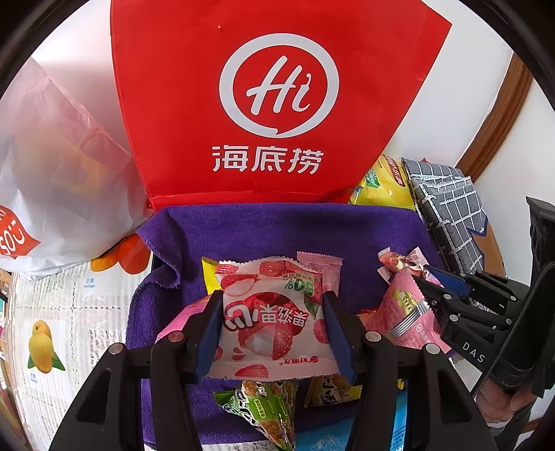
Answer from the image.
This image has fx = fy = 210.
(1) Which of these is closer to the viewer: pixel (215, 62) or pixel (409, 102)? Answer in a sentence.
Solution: Pixel (215, 62) is closest.
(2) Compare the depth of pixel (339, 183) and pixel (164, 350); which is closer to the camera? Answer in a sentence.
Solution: It's pixel (164, 350).
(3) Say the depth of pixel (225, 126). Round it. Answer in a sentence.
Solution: I'd say 14cm.
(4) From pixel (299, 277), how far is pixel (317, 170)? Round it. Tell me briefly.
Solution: Estimated: 12cm.
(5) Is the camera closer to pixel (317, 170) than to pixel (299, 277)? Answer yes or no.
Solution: no
